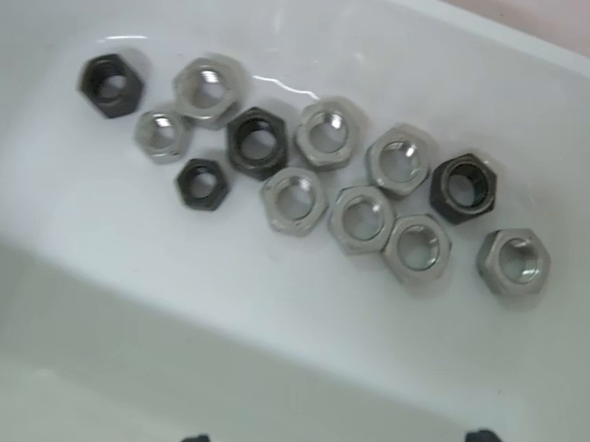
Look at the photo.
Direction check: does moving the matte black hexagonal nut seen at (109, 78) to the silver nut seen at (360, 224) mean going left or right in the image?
right

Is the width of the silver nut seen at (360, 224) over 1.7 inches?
no

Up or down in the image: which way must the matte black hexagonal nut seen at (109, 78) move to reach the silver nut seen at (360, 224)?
down

